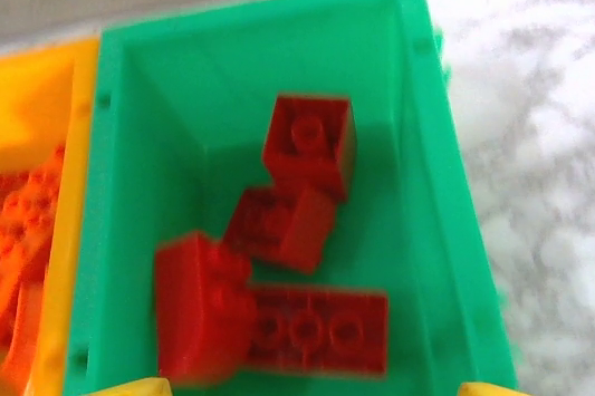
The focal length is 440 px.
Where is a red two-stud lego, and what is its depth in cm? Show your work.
Location: (204, 300)
Edge pixels: (202, 234), (209, 383)
Apparent size = √((209 − 202)² + (383 − 234)²) = 149 px
Real size ≈ 5.5 cm
Distance = focal length × real size ÷ apparent size = 440 × 5.5 ÷ 149 = 16.2 cm
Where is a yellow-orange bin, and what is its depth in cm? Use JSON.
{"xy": [24, 103], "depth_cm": 18.8}
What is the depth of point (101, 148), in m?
0.149
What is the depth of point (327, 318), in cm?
17.3
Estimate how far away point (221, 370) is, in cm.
16.2
